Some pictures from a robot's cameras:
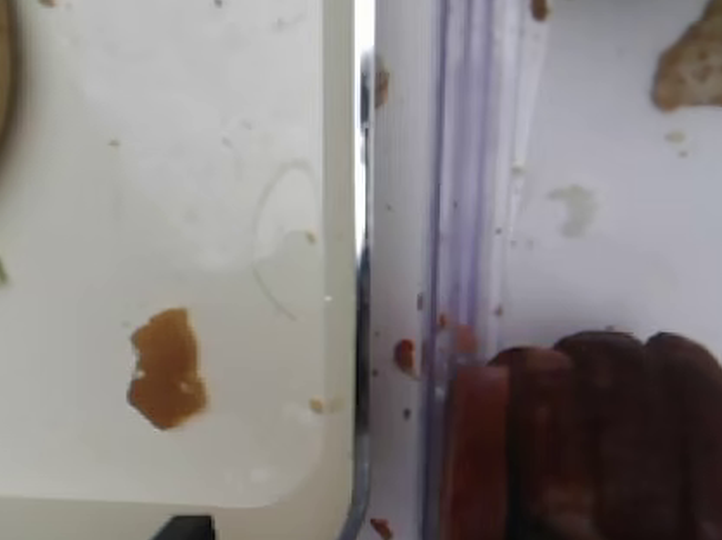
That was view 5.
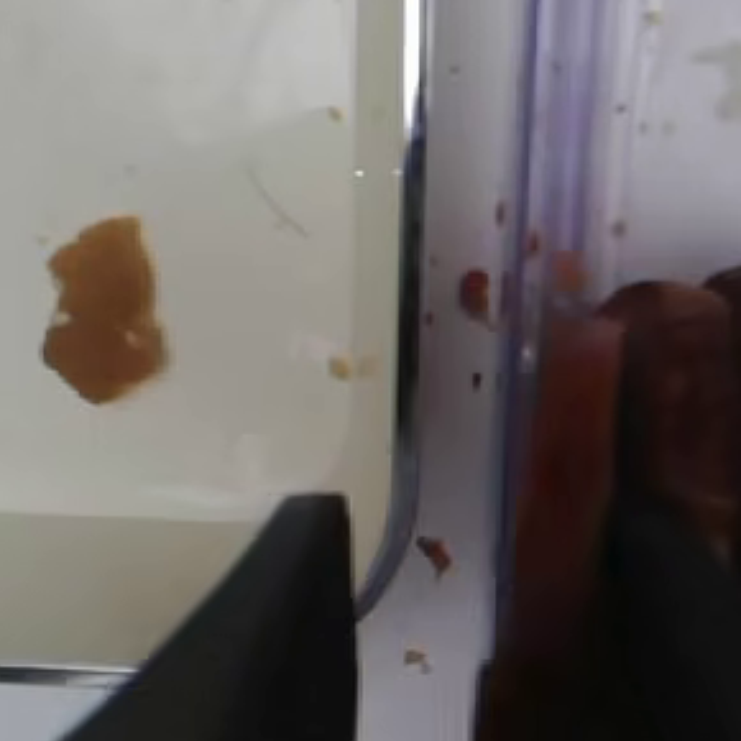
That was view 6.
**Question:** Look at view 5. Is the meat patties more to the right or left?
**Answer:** Right

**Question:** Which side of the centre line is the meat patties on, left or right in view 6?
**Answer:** Right

